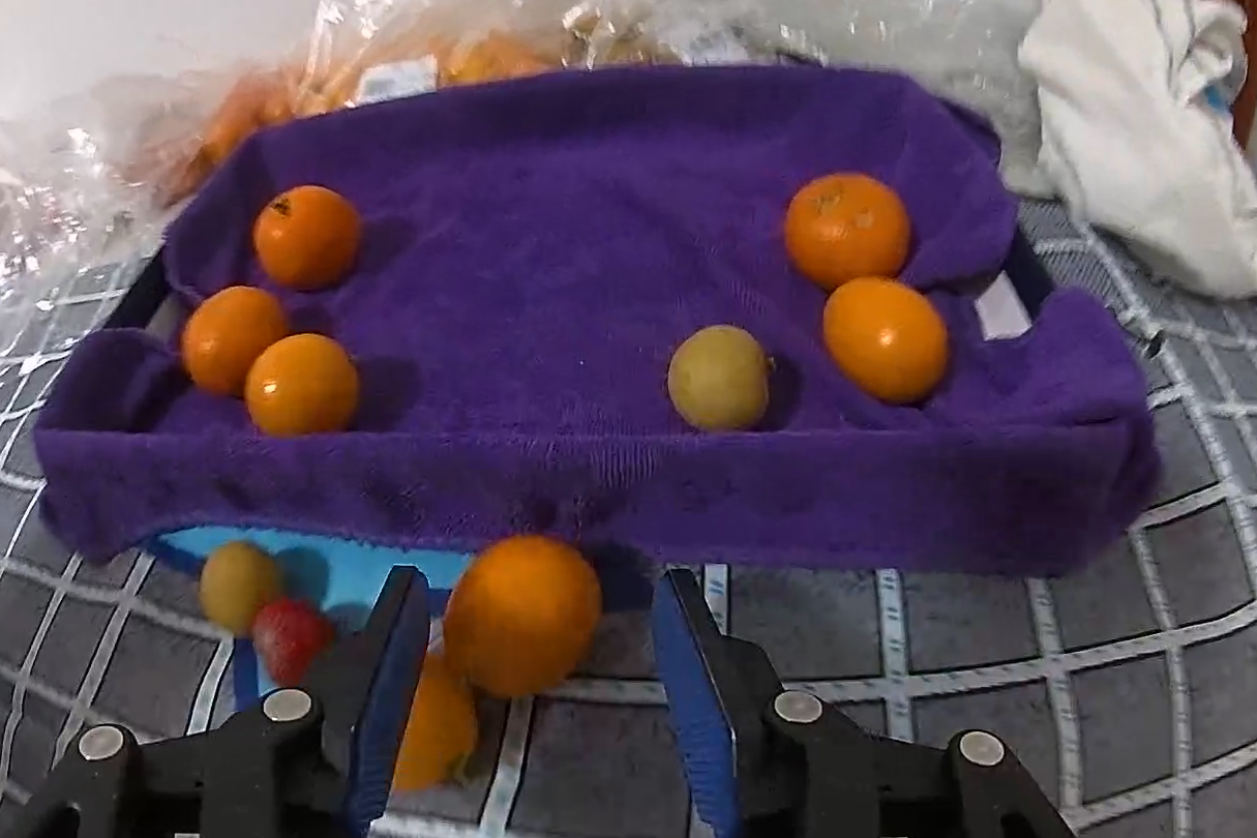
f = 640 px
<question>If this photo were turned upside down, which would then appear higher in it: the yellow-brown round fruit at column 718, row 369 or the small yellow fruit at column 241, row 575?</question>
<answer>the small yellow fruit</answer>
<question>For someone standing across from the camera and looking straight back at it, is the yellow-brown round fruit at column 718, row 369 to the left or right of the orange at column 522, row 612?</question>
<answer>left</answer>
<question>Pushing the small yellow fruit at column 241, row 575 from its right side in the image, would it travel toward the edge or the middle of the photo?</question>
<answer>the edge</answer>
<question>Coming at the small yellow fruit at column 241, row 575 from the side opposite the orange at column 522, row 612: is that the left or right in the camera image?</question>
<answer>left</answer>
